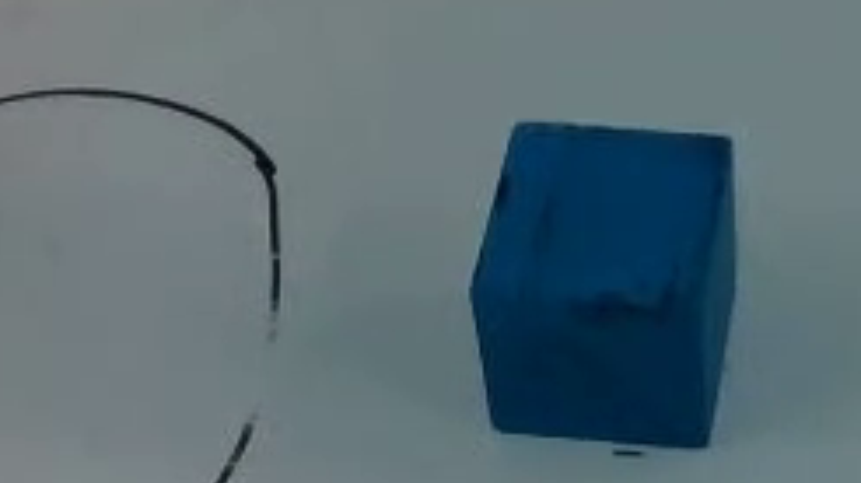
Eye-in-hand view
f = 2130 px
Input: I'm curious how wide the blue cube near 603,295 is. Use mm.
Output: Probably around 56 mm.
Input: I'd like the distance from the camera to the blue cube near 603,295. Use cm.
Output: Roughly 42.7 cm from the viewpoint.
